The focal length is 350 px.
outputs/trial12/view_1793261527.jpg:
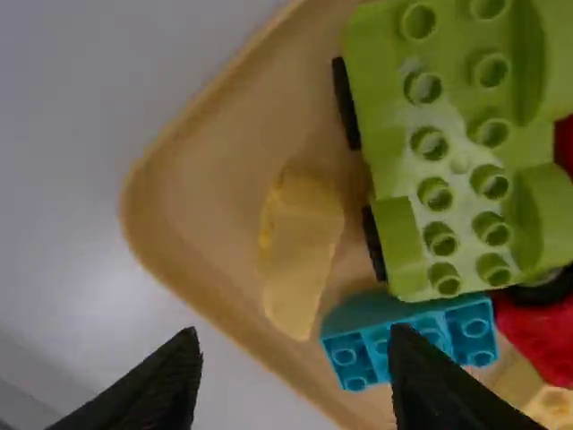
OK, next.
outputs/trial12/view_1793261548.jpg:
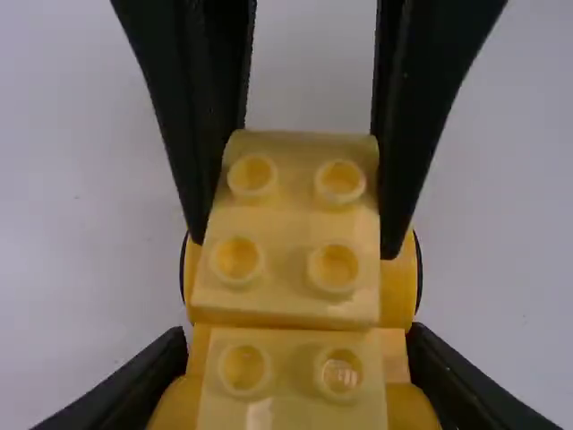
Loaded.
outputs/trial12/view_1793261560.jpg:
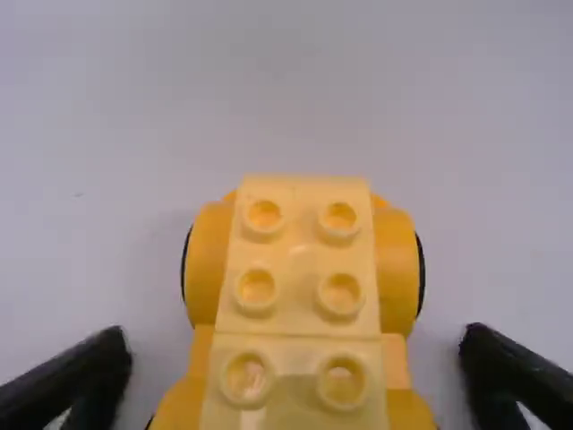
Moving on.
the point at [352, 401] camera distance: 6.1 centimeters
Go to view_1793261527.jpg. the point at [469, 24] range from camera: 8.4 centimeters
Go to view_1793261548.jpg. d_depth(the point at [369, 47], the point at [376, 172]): 11.1 centimeters
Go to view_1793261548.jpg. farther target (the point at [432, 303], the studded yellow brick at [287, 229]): the point at [432, 303]
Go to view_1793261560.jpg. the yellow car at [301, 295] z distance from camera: 7.1 centimeters
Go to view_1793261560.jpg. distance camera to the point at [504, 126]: 15.1 centimeters
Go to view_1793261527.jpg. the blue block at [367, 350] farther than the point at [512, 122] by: 4.5 centimeters
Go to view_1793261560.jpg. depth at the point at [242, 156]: 14.3 centimeters
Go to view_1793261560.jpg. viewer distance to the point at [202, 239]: 8.5 centimeters
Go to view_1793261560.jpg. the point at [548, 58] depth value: 17.7 centimeters
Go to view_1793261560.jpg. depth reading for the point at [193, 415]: 6.5 centimeters
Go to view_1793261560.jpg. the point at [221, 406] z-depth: 6.0 centimeters
